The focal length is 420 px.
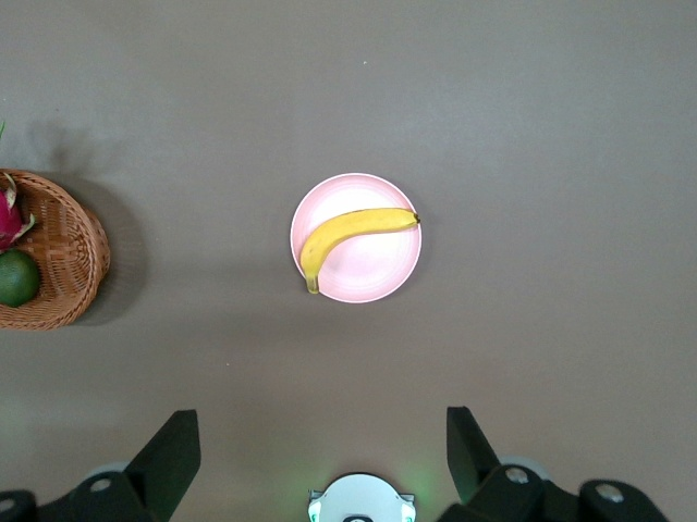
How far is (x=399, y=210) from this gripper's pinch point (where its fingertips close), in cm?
47.5

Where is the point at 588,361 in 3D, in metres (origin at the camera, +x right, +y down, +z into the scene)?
(0.378, 0.158, 0.666)

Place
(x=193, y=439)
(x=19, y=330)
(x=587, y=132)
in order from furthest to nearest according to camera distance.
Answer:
(x=19, y=330), (x=587, y=132), (x=193, y=439)

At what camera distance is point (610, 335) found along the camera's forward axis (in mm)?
656

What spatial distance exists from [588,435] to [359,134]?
61.3 centimetres

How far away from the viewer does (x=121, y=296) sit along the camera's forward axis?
0.697 metres

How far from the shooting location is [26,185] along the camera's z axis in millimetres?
614

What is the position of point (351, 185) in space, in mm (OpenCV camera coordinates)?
(0, -116, 630)

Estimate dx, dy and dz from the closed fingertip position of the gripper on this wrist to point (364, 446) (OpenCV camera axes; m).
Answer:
(0.033, 0.256, 0.556)

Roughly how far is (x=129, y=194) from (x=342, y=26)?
41.6 centimetres

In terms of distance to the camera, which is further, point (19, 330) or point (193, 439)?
point (19, 330)

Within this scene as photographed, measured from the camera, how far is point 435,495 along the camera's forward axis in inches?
28.72

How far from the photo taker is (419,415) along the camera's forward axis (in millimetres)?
703

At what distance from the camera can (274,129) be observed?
24.91 inches

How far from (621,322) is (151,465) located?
0.718 metres

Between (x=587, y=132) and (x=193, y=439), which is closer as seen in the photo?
(x=193, y=439)

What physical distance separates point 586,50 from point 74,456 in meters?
1.072

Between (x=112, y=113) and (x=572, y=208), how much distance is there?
0.713m

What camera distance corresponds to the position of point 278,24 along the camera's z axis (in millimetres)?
605

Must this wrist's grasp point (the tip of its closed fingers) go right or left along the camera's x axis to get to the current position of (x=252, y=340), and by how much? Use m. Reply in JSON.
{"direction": "left", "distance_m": 0.153}

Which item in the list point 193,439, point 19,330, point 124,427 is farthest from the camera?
point 124,427

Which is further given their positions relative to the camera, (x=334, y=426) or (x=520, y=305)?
(x=334, y=426)

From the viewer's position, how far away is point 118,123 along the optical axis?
646 mm

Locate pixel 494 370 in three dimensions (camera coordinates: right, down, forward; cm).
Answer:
(23.2, 17.4, 67.9)

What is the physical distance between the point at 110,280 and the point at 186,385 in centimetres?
21.8

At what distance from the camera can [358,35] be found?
60.0 centimetres

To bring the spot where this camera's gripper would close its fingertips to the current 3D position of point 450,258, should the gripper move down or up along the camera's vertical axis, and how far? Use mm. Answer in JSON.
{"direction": "up", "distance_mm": 67}
